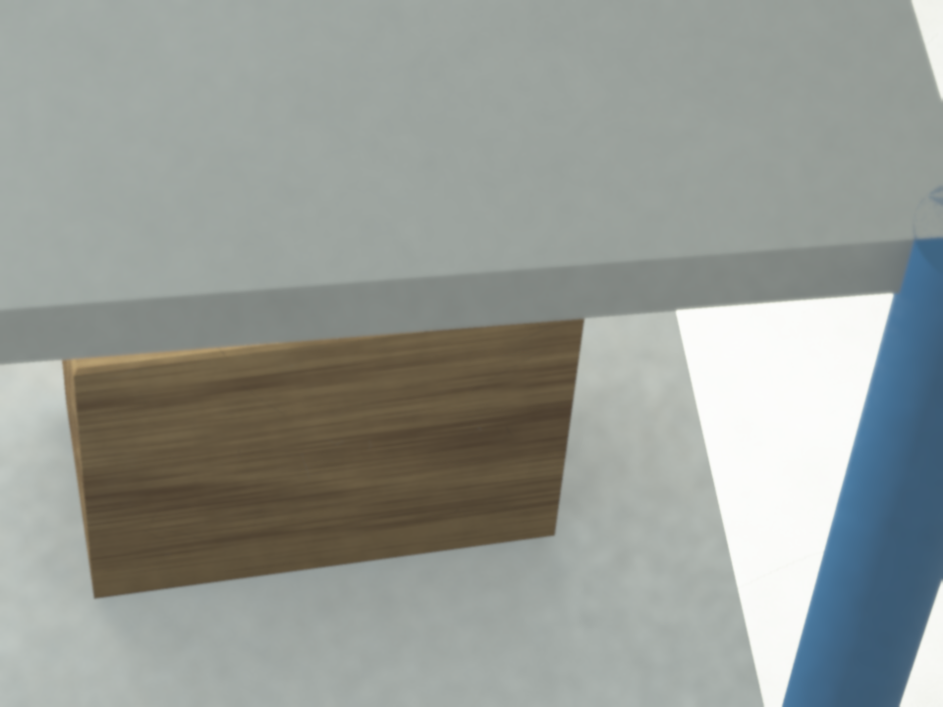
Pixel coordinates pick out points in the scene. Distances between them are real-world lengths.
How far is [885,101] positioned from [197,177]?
3.79 inches

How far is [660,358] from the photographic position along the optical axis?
2.013ft

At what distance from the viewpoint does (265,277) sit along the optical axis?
39.4 centimetres

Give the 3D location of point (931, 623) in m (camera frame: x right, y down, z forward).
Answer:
(0.156, 0.091, 1.017)

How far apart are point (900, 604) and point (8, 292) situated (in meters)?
0.15

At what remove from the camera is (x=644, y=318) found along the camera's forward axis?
62.0cm

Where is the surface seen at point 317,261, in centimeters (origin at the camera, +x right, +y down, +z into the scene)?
(-2.0, -1.2, 39.6)

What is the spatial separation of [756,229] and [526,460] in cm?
16.6

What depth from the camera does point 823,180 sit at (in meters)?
0.41

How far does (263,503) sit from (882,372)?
0.17 m

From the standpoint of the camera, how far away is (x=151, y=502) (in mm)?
549

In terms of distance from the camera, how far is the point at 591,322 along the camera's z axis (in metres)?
0.62

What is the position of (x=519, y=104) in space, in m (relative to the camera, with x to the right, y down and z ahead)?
(0.007, -0.034, 0.414)

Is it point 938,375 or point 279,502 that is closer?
point 938,375

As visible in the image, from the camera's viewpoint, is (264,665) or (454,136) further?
(264,665)

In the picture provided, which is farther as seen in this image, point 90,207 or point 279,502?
point 279,502

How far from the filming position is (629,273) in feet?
1.31

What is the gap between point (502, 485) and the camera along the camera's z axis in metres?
0.57

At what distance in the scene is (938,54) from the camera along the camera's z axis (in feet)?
3.85

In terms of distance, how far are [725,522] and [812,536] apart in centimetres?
3.0

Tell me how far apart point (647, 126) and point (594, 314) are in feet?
0.09
